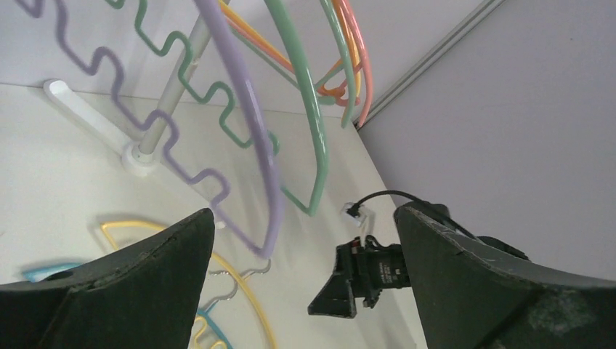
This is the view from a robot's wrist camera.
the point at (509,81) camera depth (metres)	0.768
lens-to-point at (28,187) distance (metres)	0.439
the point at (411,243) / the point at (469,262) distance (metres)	0.047
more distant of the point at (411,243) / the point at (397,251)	point at (397,251)
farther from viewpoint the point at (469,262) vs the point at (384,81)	point at (384,81)
